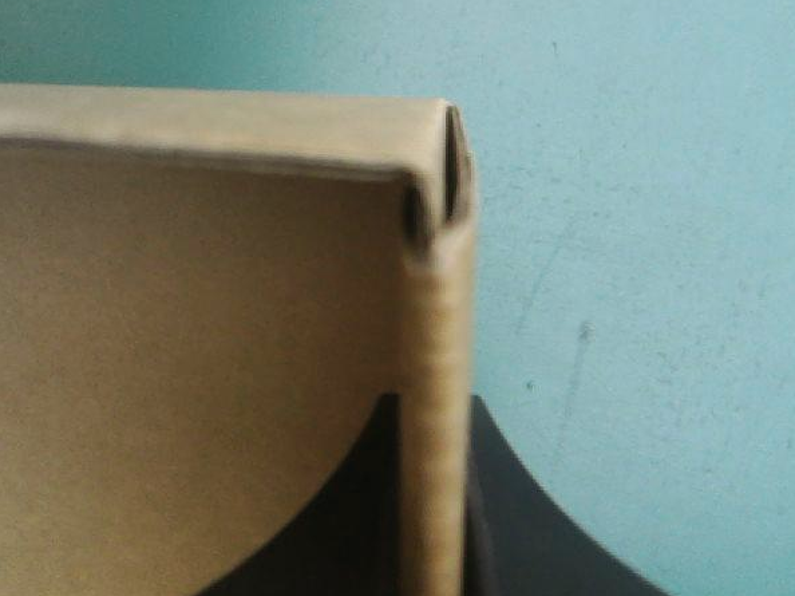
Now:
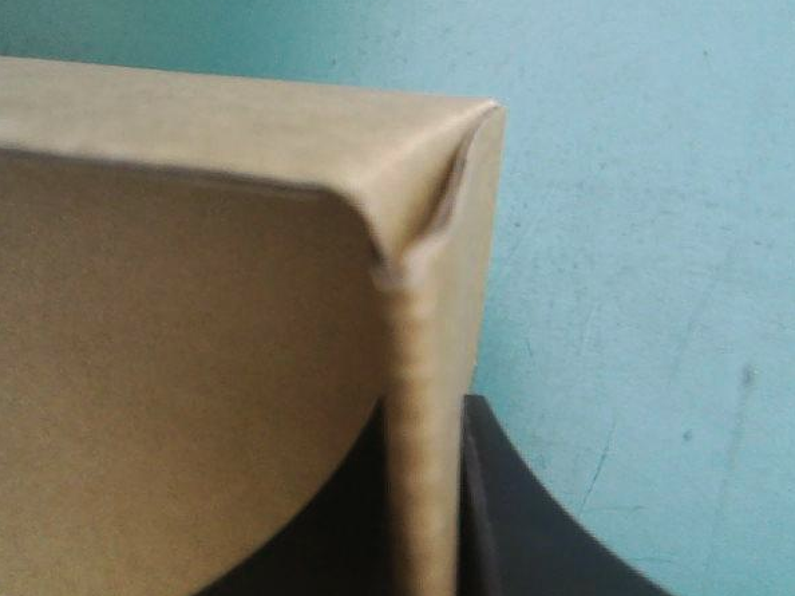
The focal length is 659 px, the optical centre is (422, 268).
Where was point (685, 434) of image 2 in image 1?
[528, 383]
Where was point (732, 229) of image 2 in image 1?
[574, 202]
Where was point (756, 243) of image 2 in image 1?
[595, 214]
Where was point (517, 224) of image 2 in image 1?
hidden
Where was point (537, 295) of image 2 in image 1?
hidden
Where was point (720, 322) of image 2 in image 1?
[562, 284]
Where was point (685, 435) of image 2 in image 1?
[528, 385]
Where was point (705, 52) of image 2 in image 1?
[553, 43]
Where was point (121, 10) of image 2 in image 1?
out of view
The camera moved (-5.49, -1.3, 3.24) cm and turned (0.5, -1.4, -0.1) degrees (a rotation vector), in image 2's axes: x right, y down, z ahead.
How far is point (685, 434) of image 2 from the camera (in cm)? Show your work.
Match in image 1: (528, 383)
Lens distortion: small
With the camera's turn undone = (528, 383) rotated by (-0.5, 1.4, 0.1) degrees = (545, 390)
Shift in x = 545 - 685 = -140 px
Pixels from centre = 545 - 422 = 123 px
Depth = (focal length * move right - pixels from centre * move ahead) / shift = (659 * (-5.49) - 123 * 3.24) / (-140) = (-3617.91 - 398.52) / (-140) = -4016.43 / (-140) = 28.7 cm
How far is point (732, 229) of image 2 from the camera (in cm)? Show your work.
Match in image 1: (574, 202)
Lens distortion: small
With the camera's turn undone = (574, 202) rotated by (-0.5, 1.4, 0.1) degrees = (591, 208)
Shift in x = 591 - 732 = -141 px
Pixels from centre = 591 - 422 = 169 px
Depth = (focal length * move right - pixels from centre * move ahead) / shift = (659 * (-5.49) - 169 * 3.24) / (-141) = (-3617.91 - 547.56) / (-141) = -4165.47 / (-141) = 29.5 cm
